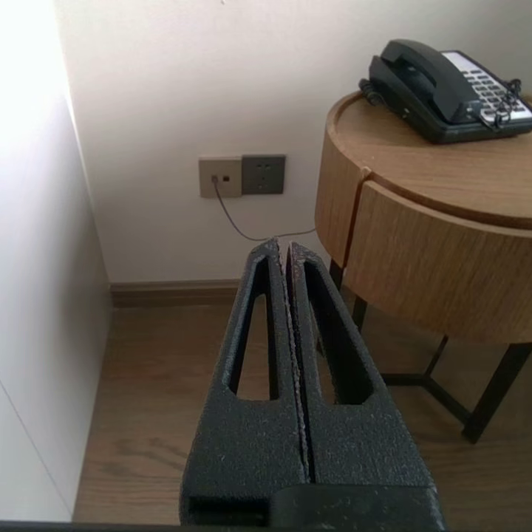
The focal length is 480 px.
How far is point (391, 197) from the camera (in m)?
0.54
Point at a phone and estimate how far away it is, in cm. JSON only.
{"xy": [459, 104], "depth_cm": 58.4}
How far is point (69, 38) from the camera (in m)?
0.77
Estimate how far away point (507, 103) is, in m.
0.63
